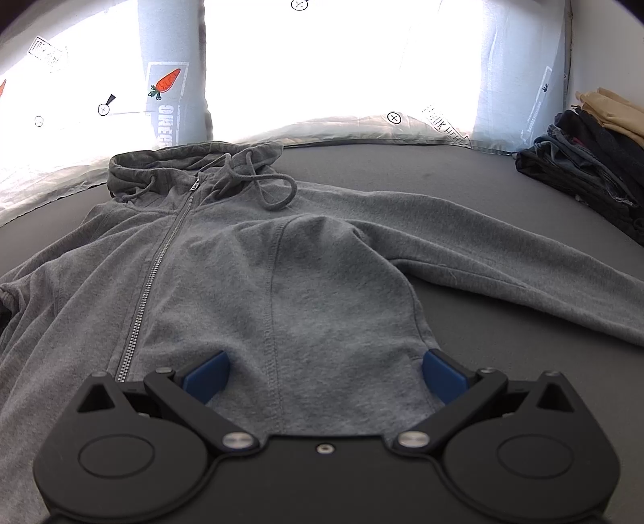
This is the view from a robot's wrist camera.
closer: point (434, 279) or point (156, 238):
point (434, 279)
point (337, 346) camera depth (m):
0.16
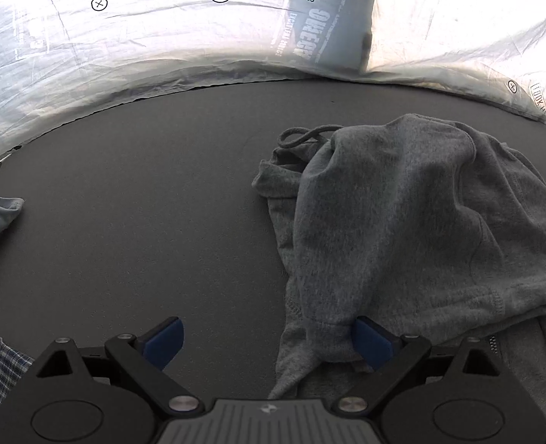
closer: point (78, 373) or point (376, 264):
point (78, 373)
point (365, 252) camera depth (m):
0.15
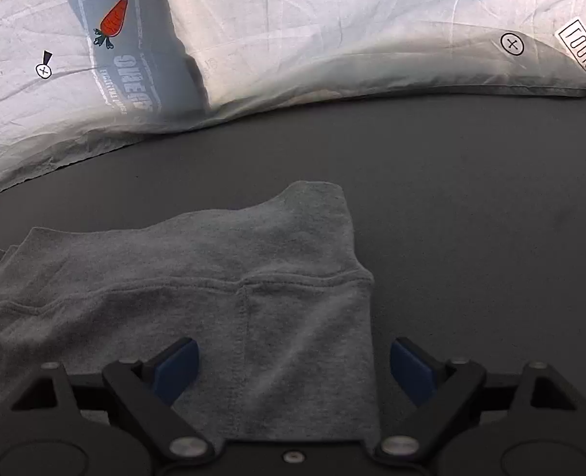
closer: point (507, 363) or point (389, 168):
point (507, 363)
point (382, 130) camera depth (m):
0.33
